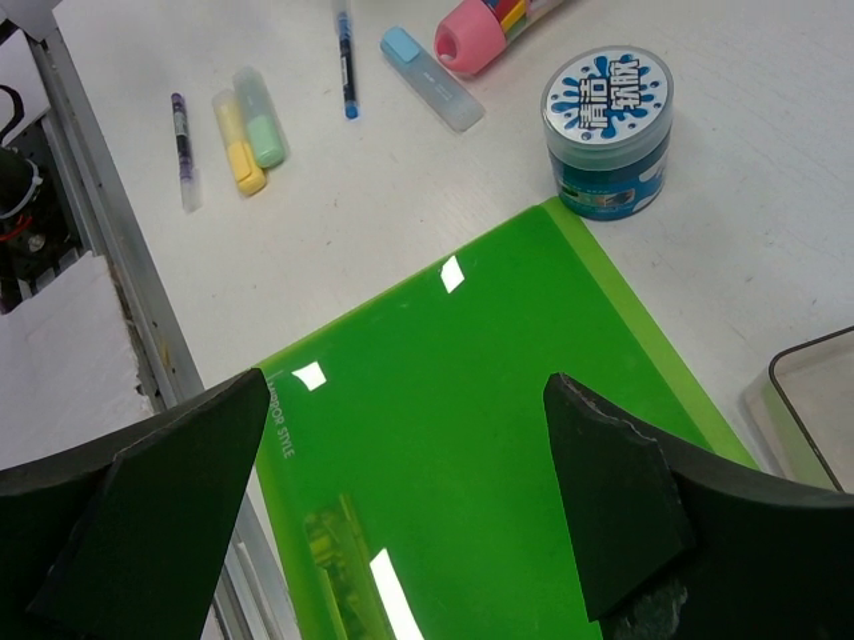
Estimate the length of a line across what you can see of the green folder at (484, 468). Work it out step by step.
Physical size ≈ 25.0 cm
Endpoints: (288, 581), (678, 357)
Apparent size = sqrt((678 - 288)^2 + (581 - 357)^2) = 450 px
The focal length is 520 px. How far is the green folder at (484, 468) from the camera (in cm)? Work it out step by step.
Distance = focal length * physical size / apparent size = 520 * 25.0 / 450 = 28.9 cm
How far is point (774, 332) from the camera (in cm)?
26.1
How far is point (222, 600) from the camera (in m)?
0.317
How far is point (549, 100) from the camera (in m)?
0.269
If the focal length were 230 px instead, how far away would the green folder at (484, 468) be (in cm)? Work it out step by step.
Distance = focal length * physical size / apparent size = 230 * 25.0 / 450 = 12.8 cm
